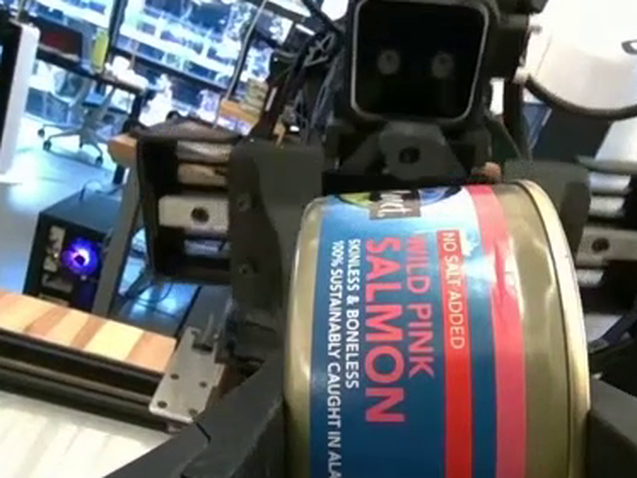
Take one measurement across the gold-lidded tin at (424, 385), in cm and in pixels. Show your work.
True size ≈ 4.5 cm
Edges: (286, 390), (588, 381)
Size in the image = √((588 − 286)² + (390 − 381)²) = 302 px
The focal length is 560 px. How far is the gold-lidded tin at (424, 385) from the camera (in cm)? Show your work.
Depth = focal length × true size / size in the image = 560 × 4.5 / 302 = 8.3 cm
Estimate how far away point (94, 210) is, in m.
2.036
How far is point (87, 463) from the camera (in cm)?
45.4
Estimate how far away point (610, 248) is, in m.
0.194
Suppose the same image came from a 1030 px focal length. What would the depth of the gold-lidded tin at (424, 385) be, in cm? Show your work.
Depth = focal length × true size / size in the image = 1030 × 4.5 / 302 = 15.3 cm
